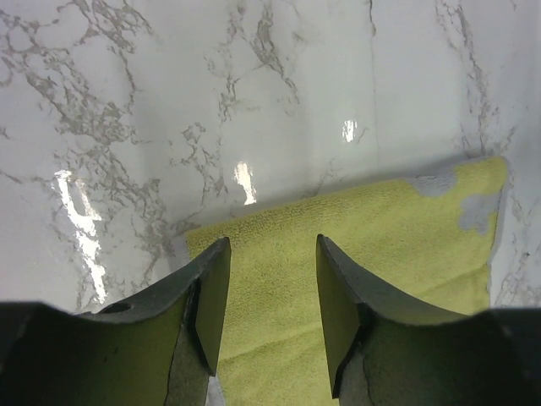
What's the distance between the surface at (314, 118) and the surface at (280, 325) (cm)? Just about 13.6 cm.
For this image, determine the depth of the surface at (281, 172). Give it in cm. Roughly 20.3 cm.
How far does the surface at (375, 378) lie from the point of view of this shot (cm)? I'd estimate 6.4 cm.
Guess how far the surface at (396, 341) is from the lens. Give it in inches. Close to 2.0 in.
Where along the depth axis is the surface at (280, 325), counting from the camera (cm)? Estimated at 22.2 cm.
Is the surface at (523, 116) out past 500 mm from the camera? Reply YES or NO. NO.
